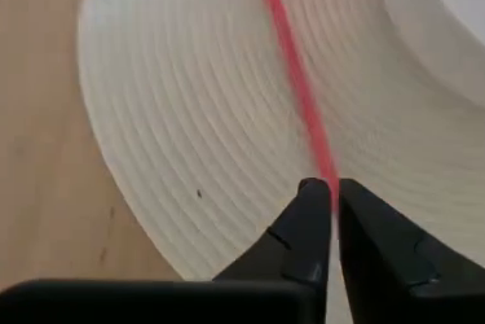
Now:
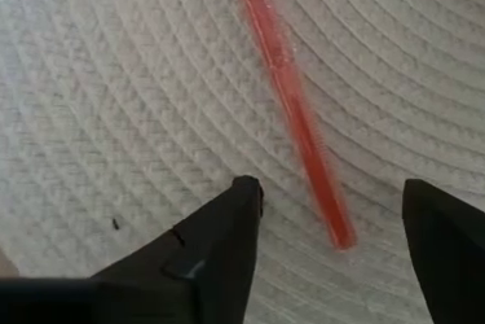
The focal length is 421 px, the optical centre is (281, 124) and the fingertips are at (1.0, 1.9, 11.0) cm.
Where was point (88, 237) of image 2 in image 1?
[183, 202]
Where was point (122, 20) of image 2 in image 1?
[214, 70]
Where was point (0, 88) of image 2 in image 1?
[138, 106]
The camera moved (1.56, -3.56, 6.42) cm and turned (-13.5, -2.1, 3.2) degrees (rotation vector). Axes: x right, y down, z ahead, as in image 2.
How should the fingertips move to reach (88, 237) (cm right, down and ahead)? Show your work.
In image 1: (183, 202)
Lens distortion: small
With the camera's turn undone = (183, 202) rotated by (13.5, 2.1, -3.2) degrees = (202, 107)
Parallax in y = 107 - 237 = -130 px
Pixels from centre = 107 - 124 = -17 px
Depth = (focal length × move down - pixels from centre × move ahead) / parallax = (421 × (-3.56) - (-17) × 6.42) / (-130) = (-1498.76 - (-109.14)) / (-130) = -1389.62 / (-130) = 10.7 cm
Right of the camera = (x - centre x) × depth / focal length = (88 - 281) × 10.7 / 421 = -4.9 cm
Down from the camera = (y - centre y) × depth / focal length = (237 - 124) × 10.7 / 421 = 2.9 cm
Offset = (right, down, depth) - fingertips = (-4.9, 2.9, 10.7) - (1.0, 1.9, 11.0) = (-5.9, 1.0, -0.3) cm
Between the fingers? no
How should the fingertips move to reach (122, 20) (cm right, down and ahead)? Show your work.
In image 1: (214, 70)
Lens distortion: small
With the camera's turn undone = (214, 70) rotated by (13.5, 2.1, -3.2) degrees = (220, -32)
Parallax in x = 220 - 122 = 98 px
Pixels from centre = 220 - 281 = -61 px
Depth = (focal length × move right - pixels from centre × move ahead) / parallax = (421 × 1.56 - (-61) × 6.42) / 98 = (656.76 - (-391.62)) / 98 = 1048.38 / 98 = 10.7 cm
Right of the camera = (x - centre x) × depth / focal length = (122 - 281) × 10.7 / 421 = -4.0 cm
Down from the camera = (y - centre y) × depth / focal length = (20 - 124) × 10.7 / 421 = -2.6 cm
Offset = (right, down, depth) - fingertips = (-4.0, -2.6, 10.7) - (1.0, 1.9, 11.0) = (-5.0, -4.5, -0.3) cm
Between the fingers? no
